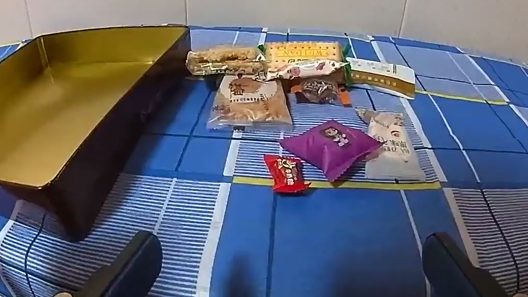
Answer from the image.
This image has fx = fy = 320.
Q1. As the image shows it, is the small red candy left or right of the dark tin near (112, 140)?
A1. right

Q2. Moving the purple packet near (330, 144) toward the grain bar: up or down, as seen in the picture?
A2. up

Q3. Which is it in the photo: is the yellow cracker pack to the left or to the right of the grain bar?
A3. right

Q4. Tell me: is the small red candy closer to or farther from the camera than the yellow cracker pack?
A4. closer

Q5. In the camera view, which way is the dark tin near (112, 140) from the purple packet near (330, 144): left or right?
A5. left

